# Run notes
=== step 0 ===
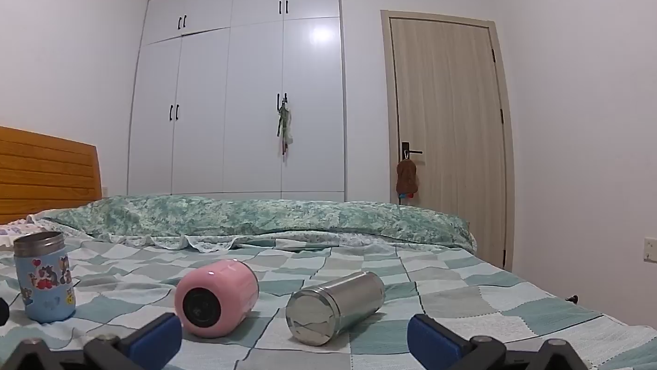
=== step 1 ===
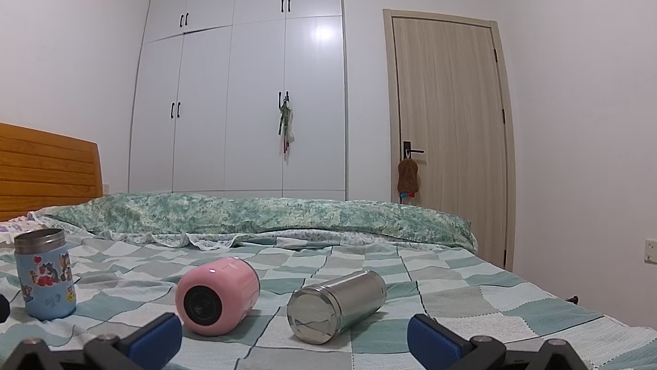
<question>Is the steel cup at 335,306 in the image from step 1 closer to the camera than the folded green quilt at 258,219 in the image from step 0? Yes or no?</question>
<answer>yes</answer>
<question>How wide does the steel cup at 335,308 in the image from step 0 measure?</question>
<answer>57 mm</answer>
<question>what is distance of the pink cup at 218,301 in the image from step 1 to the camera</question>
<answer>361 mm</answer>
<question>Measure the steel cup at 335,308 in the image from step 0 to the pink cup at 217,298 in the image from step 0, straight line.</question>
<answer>125 mm</answer>
